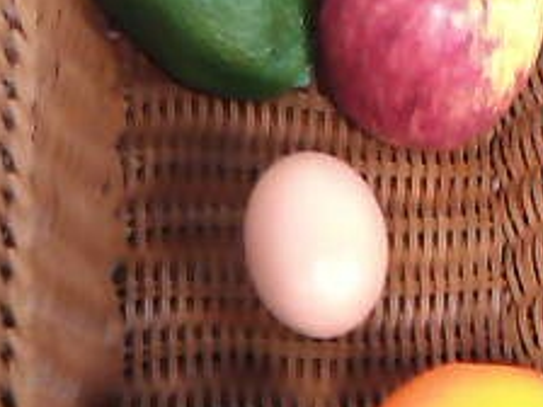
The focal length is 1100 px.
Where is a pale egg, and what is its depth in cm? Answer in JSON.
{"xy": [313, 228], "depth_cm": 32.1}
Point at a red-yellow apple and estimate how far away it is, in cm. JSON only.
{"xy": [432, 23], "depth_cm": 32.0}
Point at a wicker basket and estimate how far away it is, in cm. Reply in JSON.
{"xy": [124, 325], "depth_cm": 33.7}
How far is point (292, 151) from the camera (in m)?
0.372
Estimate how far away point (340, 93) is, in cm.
35.6
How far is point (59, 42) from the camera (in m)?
0.325
